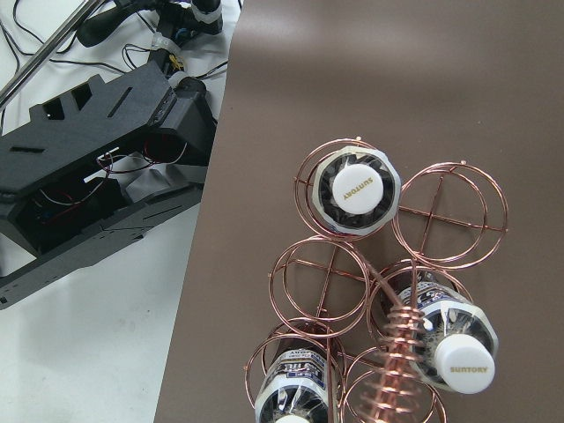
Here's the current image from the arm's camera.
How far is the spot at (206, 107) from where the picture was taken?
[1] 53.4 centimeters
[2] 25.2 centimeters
1
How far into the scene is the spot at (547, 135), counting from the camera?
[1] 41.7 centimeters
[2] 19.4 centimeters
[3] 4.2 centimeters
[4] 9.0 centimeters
1
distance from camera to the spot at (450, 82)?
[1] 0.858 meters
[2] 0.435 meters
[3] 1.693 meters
2
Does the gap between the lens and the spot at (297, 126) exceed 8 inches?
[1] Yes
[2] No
1
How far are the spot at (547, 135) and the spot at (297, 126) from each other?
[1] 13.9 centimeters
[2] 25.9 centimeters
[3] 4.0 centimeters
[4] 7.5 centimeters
2
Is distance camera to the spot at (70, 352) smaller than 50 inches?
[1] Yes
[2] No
1
